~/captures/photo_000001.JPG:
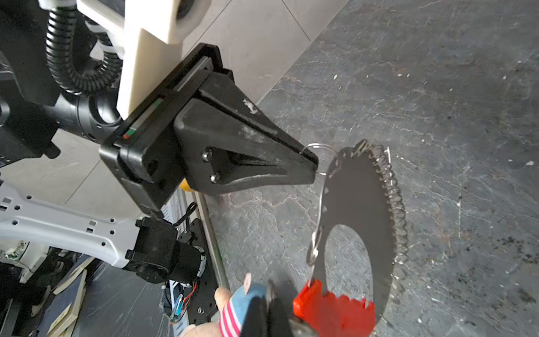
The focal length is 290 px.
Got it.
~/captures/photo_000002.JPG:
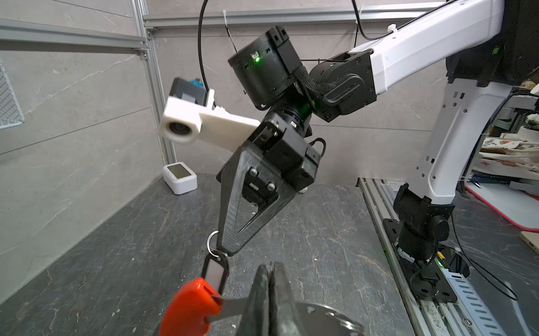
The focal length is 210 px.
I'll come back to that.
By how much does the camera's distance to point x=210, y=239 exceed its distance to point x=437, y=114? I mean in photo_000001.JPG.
18.6 centimeters

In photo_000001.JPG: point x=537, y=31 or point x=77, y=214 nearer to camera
point x=537, y=31

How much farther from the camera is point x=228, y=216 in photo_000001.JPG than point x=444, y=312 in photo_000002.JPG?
22.2 centimeters

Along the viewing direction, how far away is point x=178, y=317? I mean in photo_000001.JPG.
53.9 centimeters

